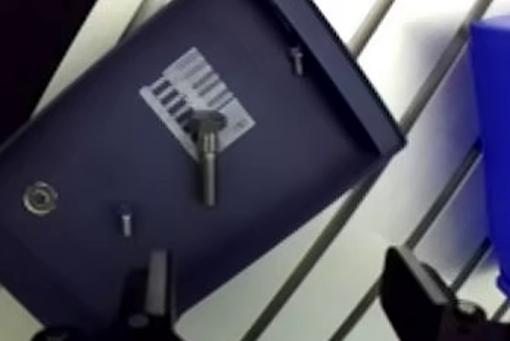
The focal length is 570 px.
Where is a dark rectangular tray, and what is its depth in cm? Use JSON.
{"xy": [98, 149], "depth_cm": 28.8}
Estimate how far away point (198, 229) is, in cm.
30.5
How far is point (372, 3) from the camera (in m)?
0.270
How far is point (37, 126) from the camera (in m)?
0.281
